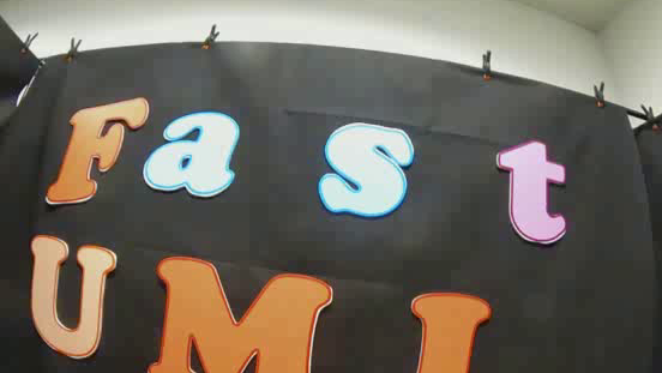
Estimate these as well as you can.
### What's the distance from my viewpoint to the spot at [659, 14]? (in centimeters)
approximately 155.5 cm

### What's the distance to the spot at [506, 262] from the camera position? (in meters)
approximately 0.775 m

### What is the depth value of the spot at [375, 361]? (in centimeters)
approximately 67.1 cm

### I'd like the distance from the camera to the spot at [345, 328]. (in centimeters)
approximately 69.8 cm

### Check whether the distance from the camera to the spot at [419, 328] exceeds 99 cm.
no

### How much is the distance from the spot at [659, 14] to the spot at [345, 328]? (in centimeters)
approximately 274.8 cm

